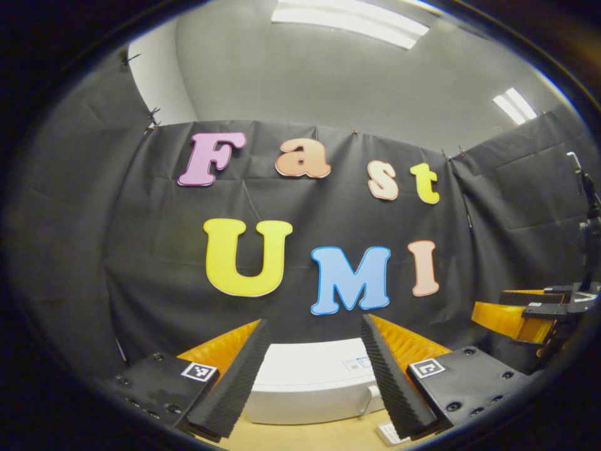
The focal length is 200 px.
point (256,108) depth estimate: 1993 mm
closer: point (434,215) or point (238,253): Point (238,253)
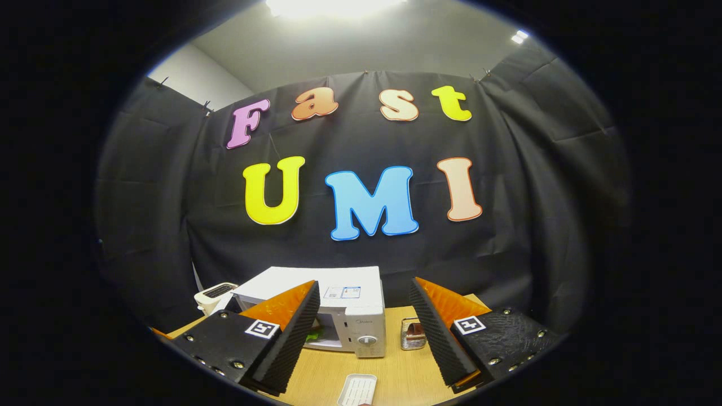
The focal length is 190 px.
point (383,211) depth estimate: 735 mm
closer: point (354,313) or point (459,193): Point (354,313)
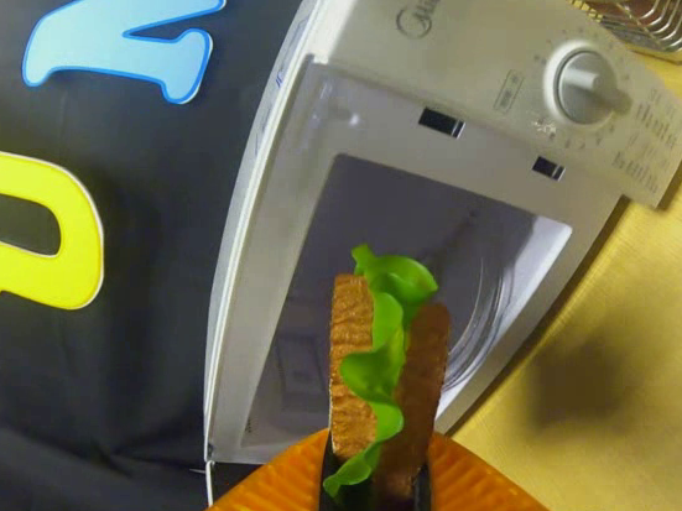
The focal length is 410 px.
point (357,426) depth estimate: 108 mm
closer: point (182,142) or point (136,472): Point (182,142)
